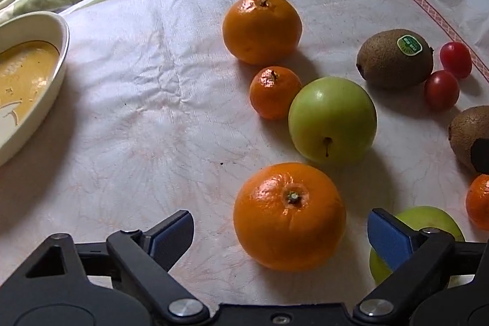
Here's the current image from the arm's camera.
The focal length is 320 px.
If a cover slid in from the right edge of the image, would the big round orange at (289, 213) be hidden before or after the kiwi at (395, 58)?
after
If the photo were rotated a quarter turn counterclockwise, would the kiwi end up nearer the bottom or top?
top
